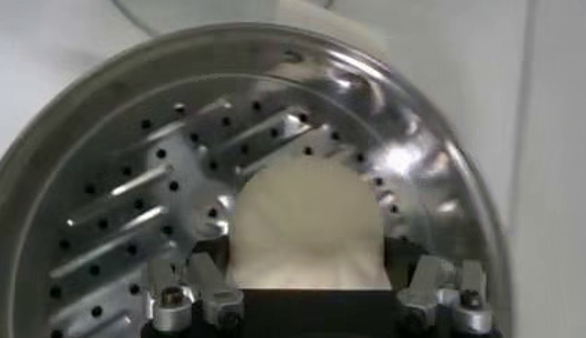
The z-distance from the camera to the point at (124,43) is 44.4 centimeters.
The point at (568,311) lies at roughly 45.0 centimeters from the camera.
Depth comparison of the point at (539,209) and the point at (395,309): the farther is the point at (539,209).
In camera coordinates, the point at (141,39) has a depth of 45.0 centimeters.
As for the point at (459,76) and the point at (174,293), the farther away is the point at (459,76).
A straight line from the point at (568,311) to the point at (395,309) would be 38.4 centimeters long.
